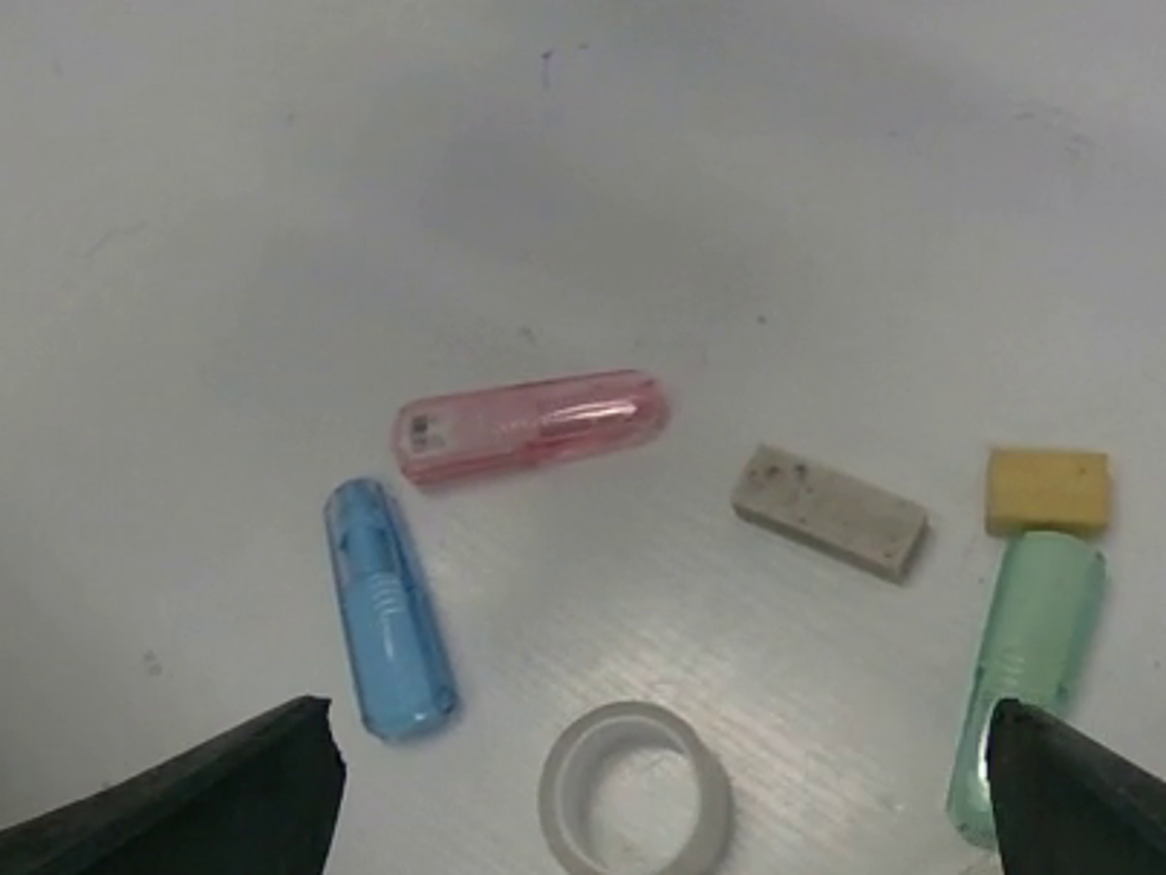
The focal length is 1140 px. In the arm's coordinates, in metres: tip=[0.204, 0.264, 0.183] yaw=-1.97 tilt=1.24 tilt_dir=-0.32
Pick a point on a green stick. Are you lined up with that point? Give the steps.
Green stick: at (1026, 645)
Spot straight below the gripper: (817, 870)
Gap right in the image ~ 0.058 m
Gap up in the image ~ 0.056 m
Image right, in the arm's axes = (cos(yaw), sin(yaw)) = (cos(-1.97), sin(-1.97)) = (-0.389, -0.921)
Image up, in the arm's axes = (-sin(yaw), cos(yaw)) = (0.921, -0.389)
Move = gap right * image right + gap up * image up = 0.058 * (-0.389, -0.921) + 0.056 * (0.921, -0.389) = (0.029, -0.075) m
Target = tip + move = (0.204, 0.264) + (0.029, -0.075) = (0.233, 0.189) m
Distance to move = sqrt(0.029**2 + (-0.075)**2) = 0.080 m
Lined up (within 0.02 m)? 0.080 >= 0.02, so no
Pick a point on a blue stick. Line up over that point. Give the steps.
Blue stick: at (388, 645)
Spot straight below the gripper: (817, 870)
Gap right in the image ~ -0.122 m
Gap up in the image ~ 0.063 m
Image right, in the arm's axes = (cos(yaw), sin(yaw)) = (cos(-1.97), sin(-1.97)) = (-0.389, -0.921)
Image up, in the arm's axes = (-sin(yaw), cos(yaw)) = (0.921, -0.389)
Move = gap right * image right + gap up * image up = -0.122 * (-0.389, -0.921) + 0.063 * (0.921, -0.389) = (0.105, 0.088) m
Target = tip + move = (0.204, 0.264) + (0.105, 0.088) = (0.309, 0.352) m
Distance to move = sqrt(0.105**2 + 0.088**2) = 0.137 m
Lined up before moving (within 0.02 m)? 0.137 >= 0.02, so no
